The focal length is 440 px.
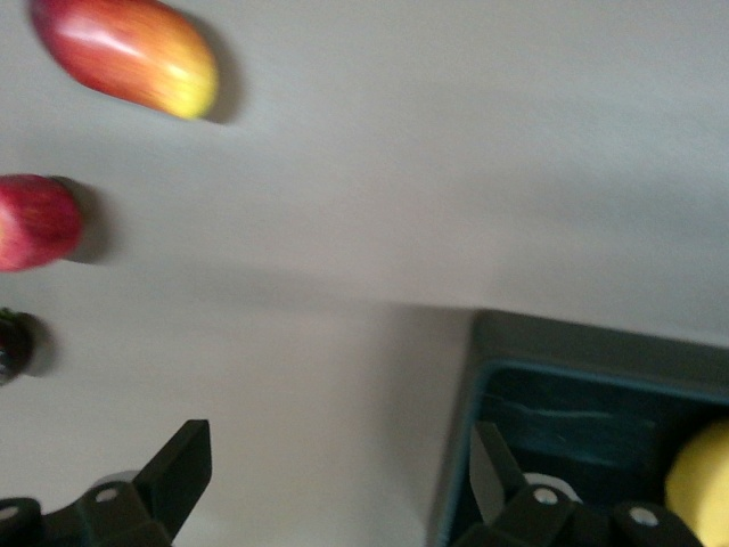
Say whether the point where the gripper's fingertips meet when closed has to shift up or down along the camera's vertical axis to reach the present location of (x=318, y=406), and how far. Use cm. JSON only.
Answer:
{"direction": "down", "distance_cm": 4.4}

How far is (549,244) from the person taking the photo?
1.000ft

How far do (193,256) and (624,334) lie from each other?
327 millimetres

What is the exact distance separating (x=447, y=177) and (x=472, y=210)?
0.094ft

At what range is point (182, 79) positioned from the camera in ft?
0.870

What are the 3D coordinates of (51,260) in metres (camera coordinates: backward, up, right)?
(-0.318, 0.013, -0.230)

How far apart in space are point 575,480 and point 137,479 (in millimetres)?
344

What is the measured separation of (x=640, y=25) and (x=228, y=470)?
17.95 inches

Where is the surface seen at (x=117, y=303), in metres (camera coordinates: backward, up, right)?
(-0.365, -0.021, -0.208)

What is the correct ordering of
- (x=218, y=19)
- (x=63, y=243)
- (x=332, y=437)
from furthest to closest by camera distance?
(x=332, y=437)
(x=63, y=243)
(x=218, y=19)

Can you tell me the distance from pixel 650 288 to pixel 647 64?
0.475ft

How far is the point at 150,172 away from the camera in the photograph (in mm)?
330

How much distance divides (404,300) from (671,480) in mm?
238

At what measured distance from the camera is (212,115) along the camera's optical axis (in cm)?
31.1

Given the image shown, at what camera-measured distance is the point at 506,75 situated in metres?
0.279

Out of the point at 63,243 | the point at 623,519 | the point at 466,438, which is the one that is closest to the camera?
the point at 623,519

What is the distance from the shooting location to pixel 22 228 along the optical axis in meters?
0.290

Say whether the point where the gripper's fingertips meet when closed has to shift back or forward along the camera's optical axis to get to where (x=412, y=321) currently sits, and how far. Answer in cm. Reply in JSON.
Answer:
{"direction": "forward", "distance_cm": 17.0}

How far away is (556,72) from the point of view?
27.5 cm

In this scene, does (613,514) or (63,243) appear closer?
(613,514)

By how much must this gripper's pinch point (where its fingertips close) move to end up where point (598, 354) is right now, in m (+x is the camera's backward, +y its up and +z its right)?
(-0.094, 0.017, 0.146)

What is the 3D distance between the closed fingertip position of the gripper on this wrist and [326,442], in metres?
0.226

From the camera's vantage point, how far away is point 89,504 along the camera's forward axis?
3.97 inches

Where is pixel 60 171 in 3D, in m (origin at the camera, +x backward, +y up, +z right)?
(-0.340, 0.083, -0.239)

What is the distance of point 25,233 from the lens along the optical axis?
29.2cm

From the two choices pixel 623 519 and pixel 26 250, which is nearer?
pixel 623 519

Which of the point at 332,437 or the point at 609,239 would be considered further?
the point at 332,437
